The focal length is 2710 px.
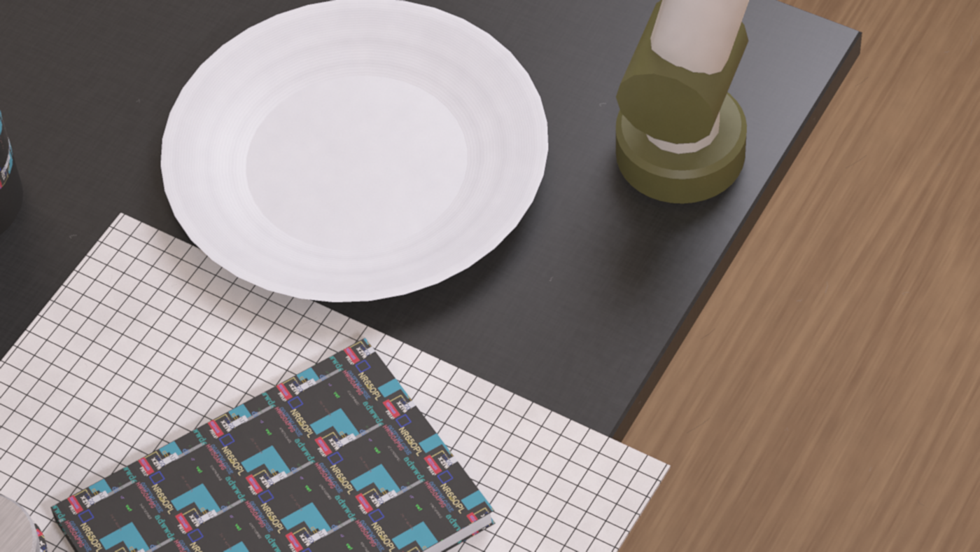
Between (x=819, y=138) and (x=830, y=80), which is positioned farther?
(x=819, y=138)

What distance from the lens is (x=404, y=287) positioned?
178.8cm

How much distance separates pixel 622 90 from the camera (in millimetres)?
1776

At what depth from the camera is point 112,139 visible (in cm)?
190.0

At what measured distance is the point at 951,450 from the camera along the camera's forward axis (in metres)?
2.440

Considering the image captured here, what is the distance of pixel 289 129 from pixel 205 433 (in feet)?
0.866

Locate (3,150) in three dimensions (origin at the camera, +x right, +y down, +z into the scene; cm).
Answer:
(-32.7, -8.4, 181.6)

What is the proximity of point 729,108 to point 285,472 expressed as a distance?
15.82 inches

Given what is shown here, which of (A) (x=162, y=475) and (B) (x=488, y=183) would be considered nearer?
(A) (x=162, y=475)

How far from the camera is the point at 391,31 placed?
192.9 centimetres

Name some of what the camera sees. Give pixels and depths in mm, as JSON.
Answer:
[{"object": "book", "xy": [291, 476], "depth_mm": 1708}]

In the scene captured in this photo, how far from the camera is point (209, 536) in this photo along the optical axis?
5.529 ft

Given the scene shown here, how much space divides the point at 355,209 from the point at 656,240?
0.677 feet

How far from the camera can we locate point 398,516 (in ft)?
5.538

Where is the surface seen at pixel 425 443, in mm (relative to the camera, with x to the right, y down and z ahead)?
(-41, 106, 1719)

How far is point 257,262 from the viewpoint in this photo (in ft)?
5.944

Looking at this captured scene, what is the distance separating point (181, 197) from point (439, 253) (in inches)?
7.18

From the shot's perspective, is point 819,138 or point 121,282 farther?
point 819,138
